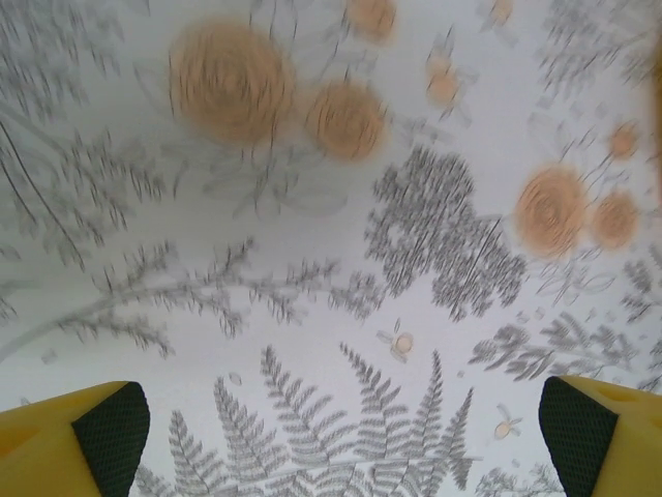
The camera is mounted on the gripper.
the spot at (x=34, y=310) depth value (cm): 12.1
line length the blurred printed table near (x=311, y=300) to the spot at (x=593, y=412) (cm): 9.5
the blurred printed table near (x=311, y=300) observed depth (cm): 15.0
